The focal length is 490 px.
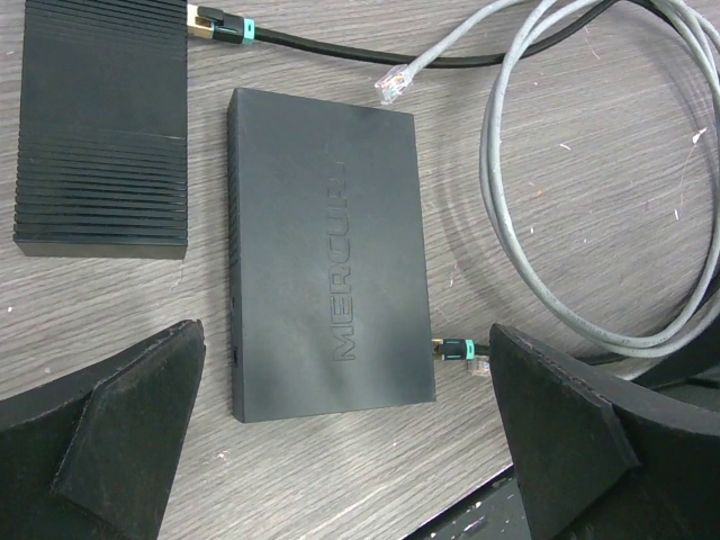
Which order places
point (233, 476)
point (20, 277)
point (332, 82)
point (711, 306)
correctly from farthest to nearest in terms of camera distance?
1. point (711, 306)
2. point (332, 82)
3. point (233, 476)
4. point (20, 277)

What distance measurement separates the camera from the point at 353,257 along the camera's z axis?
244 mm

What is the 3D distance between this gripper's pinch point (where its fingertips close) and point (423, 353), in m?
0.112

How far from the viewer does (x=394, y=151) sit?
264 millimetres

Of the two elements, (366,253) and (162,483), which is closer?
(162,483)

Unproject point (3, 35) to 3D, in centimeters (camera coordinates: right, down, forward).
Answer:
(-16.2, -10.7, 21.7)

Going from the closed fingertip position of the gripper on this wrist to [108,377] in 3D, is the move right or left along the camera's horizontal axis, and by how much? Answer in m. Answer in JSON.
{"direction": "left", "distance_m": 0.046}

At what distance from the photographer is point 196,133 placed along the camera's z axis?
0.246 meters

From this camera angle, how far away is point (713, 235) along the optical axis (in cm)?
41.4

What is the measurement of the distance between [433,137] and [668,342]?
0.232 meters

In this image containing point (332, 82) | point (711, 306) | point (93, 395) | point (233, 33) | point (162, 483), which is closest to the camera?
point (93, 395)

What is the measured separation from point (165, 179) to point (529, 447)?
180 mm

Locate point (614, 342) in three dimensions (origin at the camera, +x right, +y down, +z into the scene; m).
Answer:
(0.161, 0.046, 0.307)

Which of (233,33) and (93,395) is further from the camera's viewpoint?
(233,33)

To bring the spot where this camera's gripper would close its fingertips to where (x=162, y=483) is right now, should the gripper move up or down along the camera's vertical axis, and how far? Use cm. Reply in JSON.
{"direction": "down", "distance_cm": 3.3}

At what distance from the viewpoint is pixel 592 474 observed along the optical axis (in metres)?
0.086

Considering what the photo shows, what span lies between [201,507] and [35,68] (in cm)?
20.4

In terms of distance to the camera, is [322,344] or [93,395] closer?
[93,395]

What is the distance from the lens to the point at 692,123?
42.7 centimetres

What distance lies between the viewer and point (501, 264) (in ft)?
1.029

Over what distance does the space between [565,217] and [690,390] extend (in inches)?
5.75

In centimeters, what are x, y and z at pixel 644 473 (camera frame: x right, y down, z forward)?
(4.2, 3.0, 7.1)

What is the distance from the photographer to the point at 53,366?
8.06 inches

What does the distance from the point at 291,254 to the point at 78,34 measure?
0.133m

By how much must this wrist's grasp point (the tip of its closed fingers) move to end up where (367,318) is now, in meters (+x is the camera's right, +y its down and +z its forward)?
(0.008, 0.006, 0.093)

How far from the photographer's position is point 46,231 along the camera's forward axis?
19.0 cm

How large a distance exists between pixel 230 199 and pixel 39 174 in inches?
3.16
